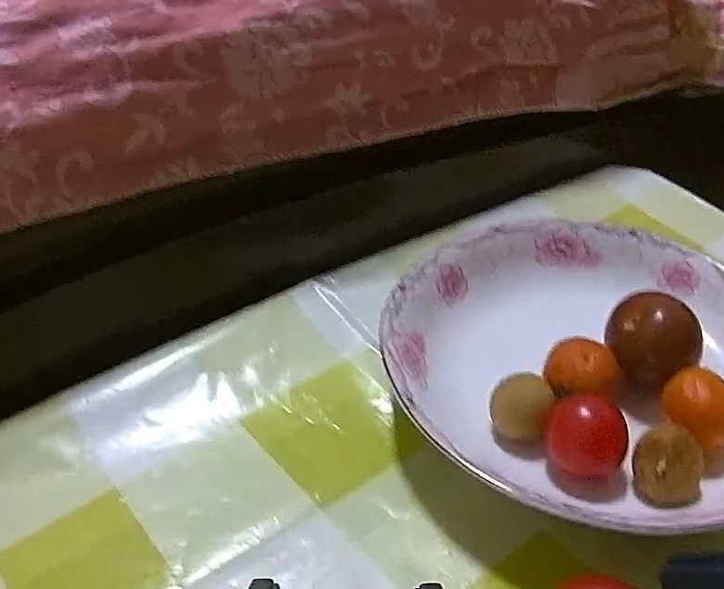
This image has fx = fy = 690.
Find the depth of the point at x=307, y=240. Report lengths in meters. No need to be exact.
0.33
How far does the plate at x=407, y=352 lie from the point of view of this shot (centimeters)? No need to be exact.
27
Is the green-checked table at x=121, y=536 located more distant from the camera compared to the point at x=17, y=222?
no
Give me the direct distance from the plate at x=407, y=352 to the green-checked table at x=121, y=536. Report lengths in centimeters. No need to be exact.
13
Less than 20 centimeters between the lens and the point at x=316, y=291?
no
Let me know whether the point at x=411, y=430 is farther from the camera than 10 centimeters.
yes
